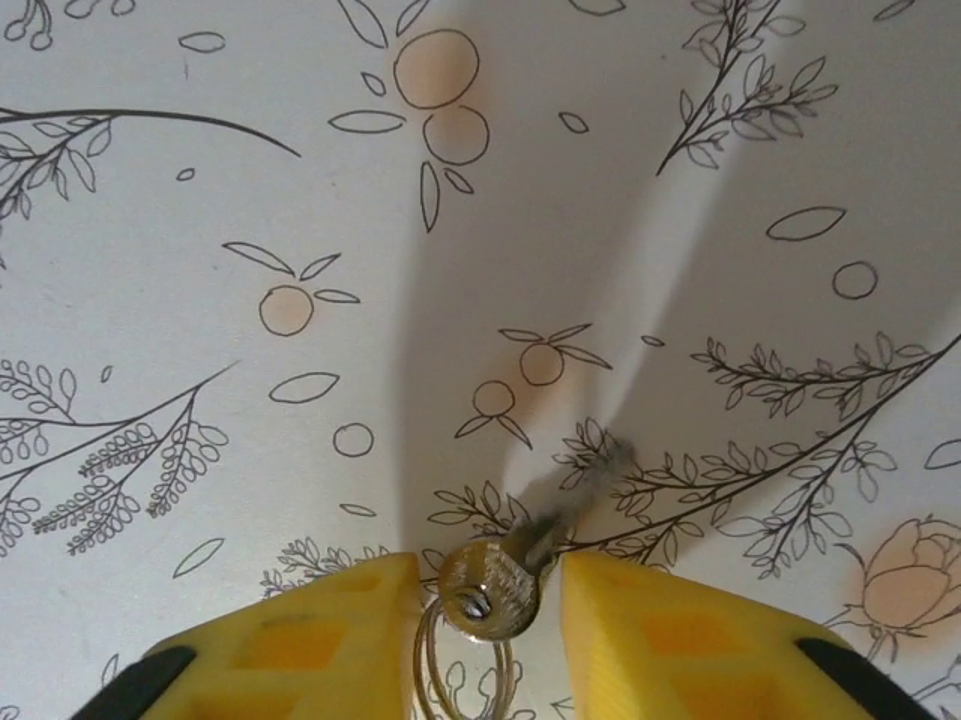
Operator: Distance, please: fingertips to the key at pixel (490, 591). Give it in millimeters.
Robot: 10 mm
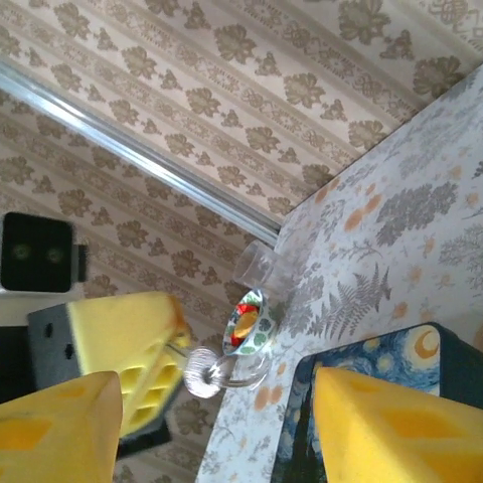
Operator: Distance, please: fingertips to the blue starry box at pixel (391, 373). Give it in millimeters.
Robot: 233 mm
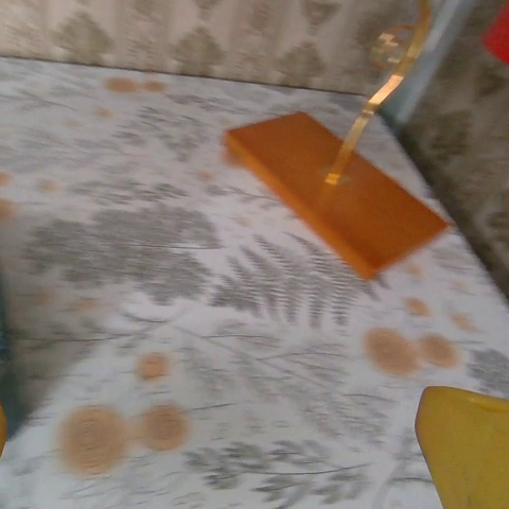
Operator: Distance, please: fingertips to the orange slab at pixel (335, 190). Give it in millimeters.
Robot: 344 mm
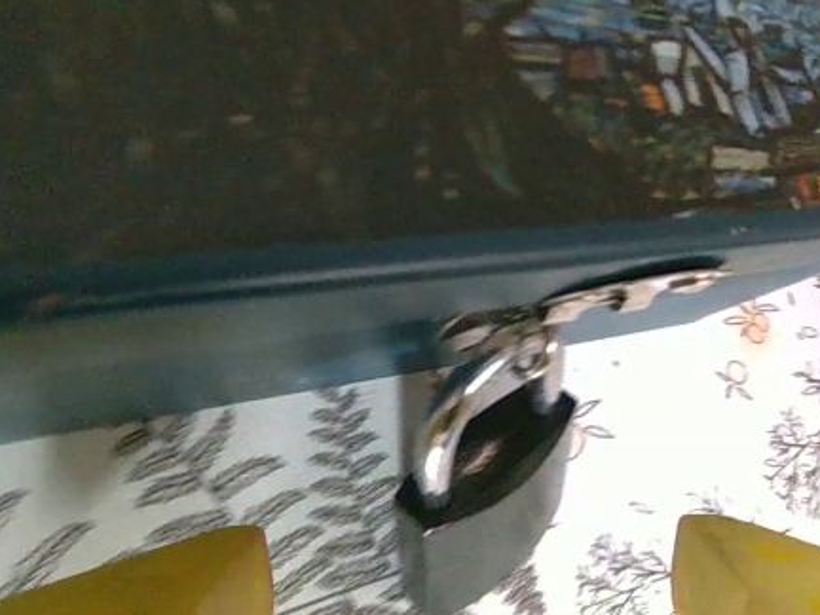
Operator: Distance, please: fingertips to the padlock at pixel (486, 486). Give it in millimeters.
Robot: 11 mm
